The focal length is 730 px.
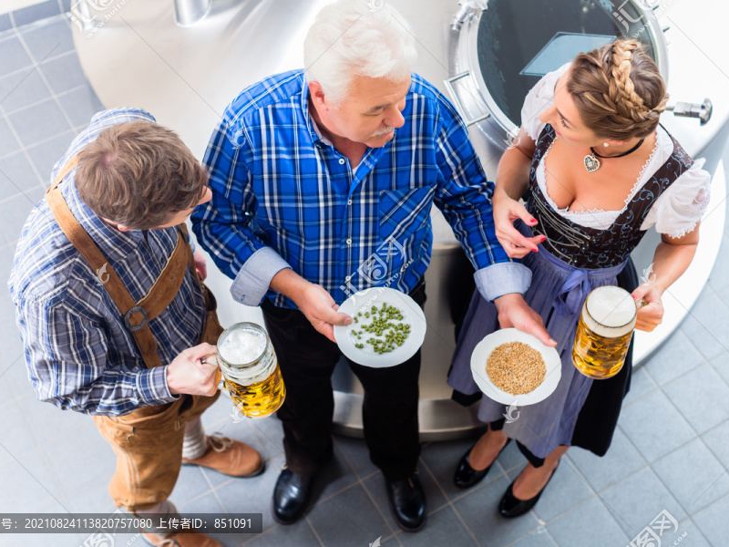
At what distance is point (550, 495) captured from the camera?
2.35m

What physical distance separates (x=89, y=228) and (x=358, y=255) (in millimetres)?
578

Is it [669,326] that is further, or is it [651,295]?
[669,326]

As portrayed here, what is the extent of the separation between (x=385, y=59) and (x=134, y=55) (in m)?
1.40

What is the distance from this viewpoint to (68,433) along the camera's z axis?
97.8 inches

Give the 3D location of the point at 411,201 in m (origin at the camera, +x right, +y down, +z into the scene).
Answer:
(0.11, -0.16, 1.64)

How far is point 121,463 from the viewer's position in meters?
1.92

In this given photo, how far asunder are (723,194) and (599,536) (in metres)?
1.45

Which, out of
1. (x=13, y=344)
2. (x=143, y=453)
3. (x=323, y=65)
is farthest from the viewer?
(x=13, y=344)

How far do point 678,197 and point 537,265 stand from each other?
1.24 ft

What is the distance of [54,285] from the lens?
137cm

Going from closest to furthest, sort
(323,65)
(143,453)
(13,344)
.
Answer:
(323,65), (143,453), (13,344)

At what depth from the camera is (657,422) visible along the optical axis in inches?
97.6

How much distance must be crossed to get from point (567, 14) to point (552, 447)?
4.32 ft

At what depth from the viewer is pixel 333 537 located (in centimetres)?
228

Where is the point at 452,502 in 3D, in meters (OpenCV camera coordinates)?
(0.28, 0.73, 2.34)

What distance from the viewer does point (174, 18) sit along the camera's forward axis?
2.39 meters

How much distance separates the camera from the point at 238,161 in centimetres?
155

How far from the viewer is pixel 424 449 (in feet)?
8.05

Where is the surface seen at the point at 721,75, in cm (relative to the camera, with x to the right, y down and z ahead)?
(111, -62, 226)

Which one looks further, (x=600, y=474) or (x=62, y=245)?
(x=600, y=474)

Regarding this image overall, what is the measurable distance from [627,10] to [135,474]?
1.95 metres
